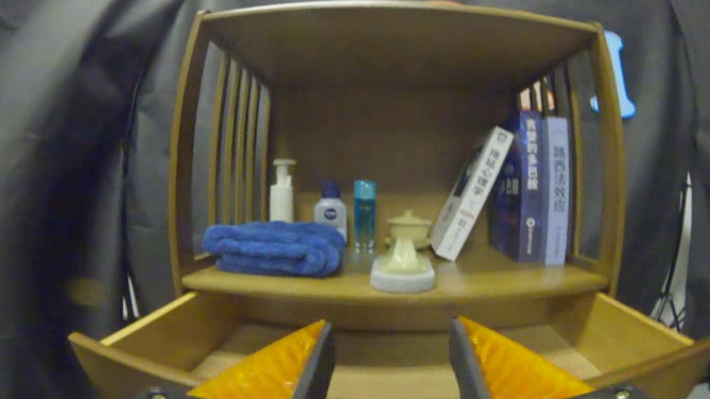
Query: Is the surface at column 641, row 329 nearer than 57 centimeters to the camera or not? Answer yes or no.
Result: yes
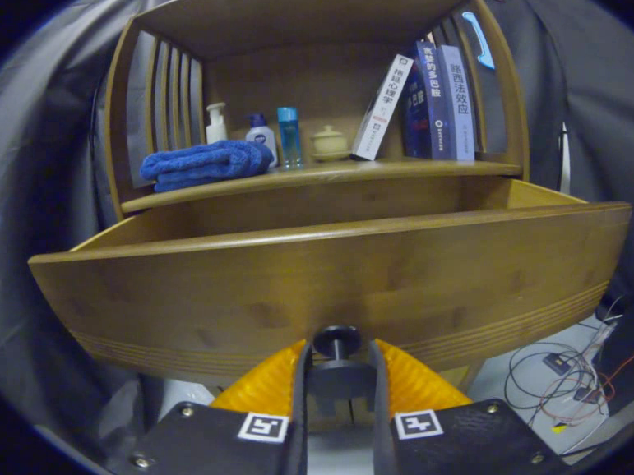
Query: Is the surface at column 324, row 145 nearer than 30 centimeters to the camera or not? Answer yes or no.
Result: no
